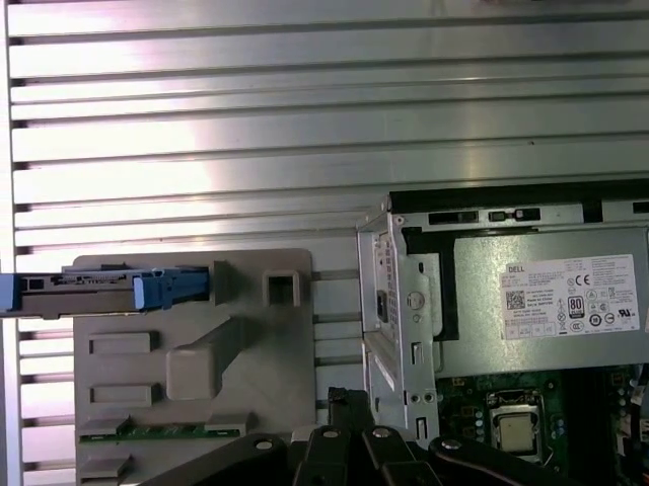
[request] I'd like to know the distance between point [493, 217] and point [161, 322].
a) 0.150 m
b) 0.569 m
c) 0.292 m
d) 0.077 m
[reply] c
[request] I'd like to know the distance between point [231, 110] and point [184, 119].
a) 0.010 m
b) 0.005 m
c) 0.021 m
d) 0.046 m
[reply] d
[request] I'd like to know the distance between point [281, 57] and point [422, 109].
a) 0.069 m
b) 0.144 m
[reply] b
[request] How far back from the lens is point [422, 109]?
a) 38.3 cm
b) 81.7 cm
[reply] a
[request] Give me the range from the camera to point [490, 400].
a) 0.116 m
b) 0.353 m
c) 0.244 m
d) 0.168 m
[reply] b
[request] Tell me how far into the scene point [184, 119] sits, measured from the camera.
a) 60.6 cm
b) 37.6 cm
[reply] b
